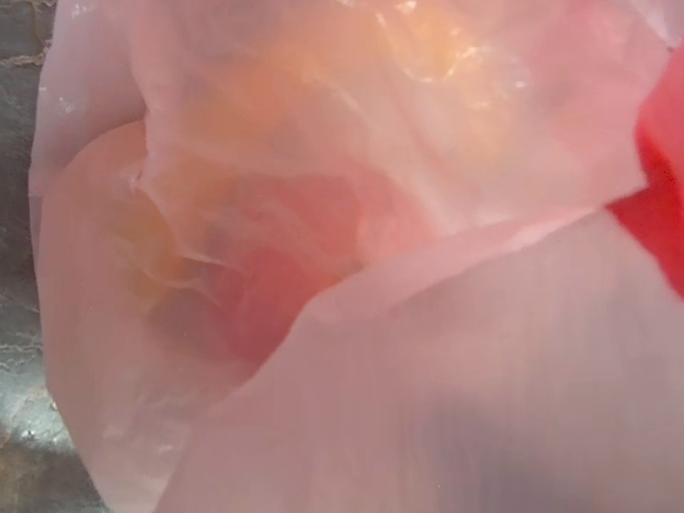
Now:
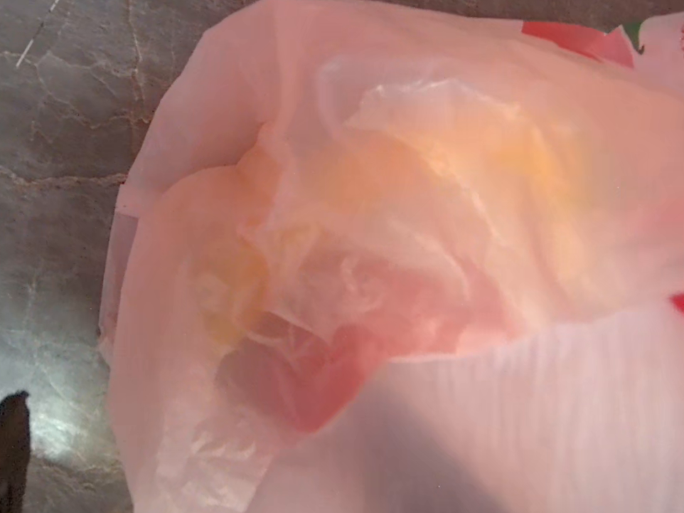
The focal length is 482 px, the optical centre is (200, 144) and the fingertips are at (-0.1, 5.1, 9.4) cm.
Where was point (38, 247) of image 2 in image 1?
out of view
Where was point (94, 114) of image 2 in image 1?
out of view
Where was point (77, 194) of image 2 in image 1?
out of view
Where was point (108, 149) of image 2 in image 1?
[10, 31]
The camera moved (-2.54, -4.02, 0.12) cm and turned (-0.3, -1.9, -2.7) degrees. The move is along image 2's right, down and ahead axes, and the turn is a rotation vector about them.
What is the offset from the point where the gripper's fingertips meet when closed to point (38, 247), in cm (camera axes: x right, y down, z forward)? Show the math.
Match in image 1: out of view, so can't triangulate
Depth ≈ 15.3 cm
Right of the camera ≈ -5.2 cm
Down from the camera ≈ 3.1 cm
Offset = (right, down, depth) - fingertips = (-5.2, 3.1, 15.3) - (-0.1, 5.1, 9.4) = (-5.1, -2.0, 5.9) cm
Between the fingers? no
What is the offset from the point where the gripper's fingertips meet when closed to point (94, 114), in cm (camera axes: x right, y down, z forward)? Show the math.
Match in image 1: out of view, so can't triangulate
Depth ≈ 16.0 cm
Right of the camera = (x - centre x) × depth / focal length = (94 - 200) × 16.0 / 482 = -3.5 cm
Down from the camera = (y - centre y) × depth / focal length = (114 - 144) × 16.0 / 482 = -1.0 cm
Offset = (right, down, depth) - fingertips = (-3.5, -1.0, 16.0) - (-0.1, 5.1, 9.4) = (-3.4, -6.1, 6.6) cm
Between the fingers? no
